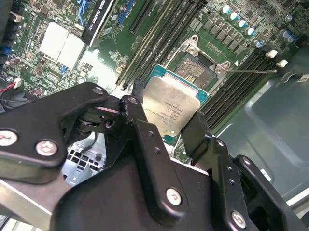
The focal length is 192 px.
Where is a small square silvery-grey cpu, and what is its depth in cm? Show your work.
Pixel: (175, 103)
Edges: (144, 91), (190, 118)
Apparent size = sqrt((190 - 144)^2 + (118 - 91)^2) = 53 px
Physical size: about 4.1 cm
Distance from the camera = focal length * physical size / apparent size = 192 * 4.1 / 53 = 14.9 cm
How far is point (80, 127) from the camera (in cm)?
9.8
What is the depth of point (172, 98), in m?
0.14
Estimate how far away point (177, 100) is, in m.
0.14
